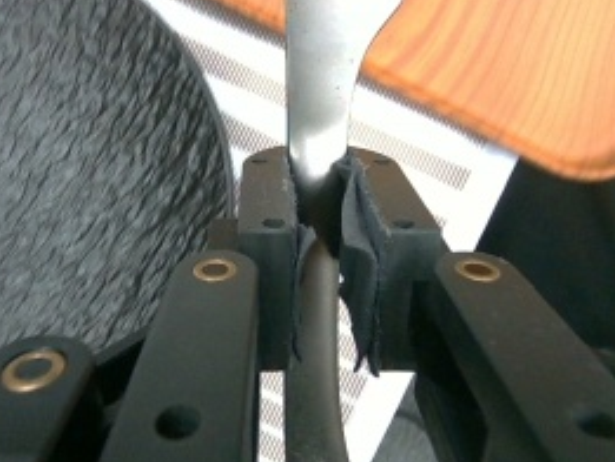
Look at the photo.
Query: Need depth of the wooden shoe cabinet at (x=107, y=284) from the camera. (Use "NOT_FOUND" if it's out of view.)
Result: NOT_FOUND
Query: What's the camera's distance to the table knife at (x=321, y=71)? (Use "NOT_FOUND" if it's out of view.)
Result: about 0.092 meters
